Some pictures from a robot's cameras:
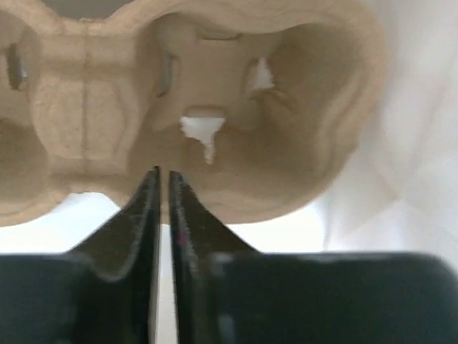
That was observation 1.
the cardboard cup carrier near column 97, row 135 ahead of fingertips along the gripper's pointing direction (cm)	1.9
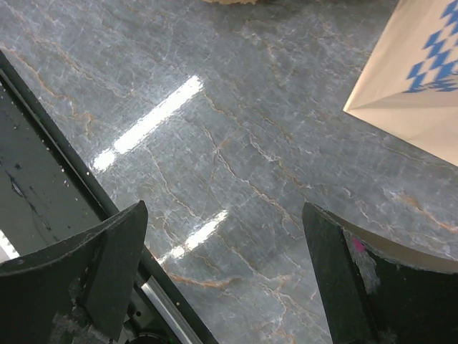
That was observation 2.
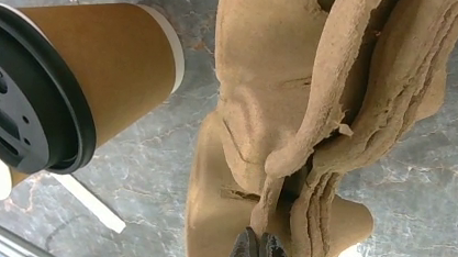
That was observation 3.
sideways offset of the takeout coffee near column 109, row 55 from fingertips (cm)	left: 7.7
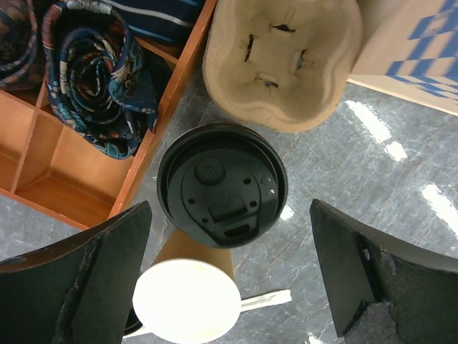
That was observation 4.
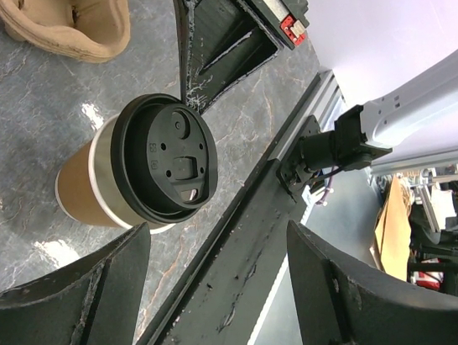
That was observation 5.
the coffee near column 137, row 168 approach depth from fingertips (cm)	5.3
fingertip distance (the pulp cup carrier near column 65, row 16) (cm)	25.9
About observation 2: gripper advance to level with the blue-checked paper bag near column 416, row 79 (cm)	9.0
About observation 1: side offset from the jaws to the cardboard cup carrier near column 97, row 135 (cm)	left: 2.6
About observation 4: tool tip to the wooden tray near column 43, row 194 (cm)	20.9
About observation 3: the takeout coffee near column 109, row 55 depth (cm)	21.8
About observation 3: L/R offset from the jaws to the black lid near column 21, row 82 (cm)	left: 10.5
